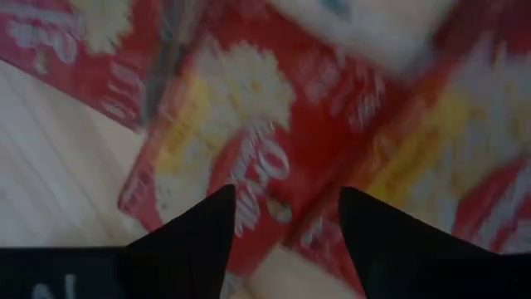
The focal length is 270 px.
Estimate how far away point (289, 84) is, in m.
0.12
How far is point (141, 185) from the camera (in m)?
0.17
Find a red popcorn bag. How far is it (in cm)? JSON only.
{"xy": [275, 106], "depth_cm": 12.9}
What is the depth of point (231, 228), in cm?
9.5
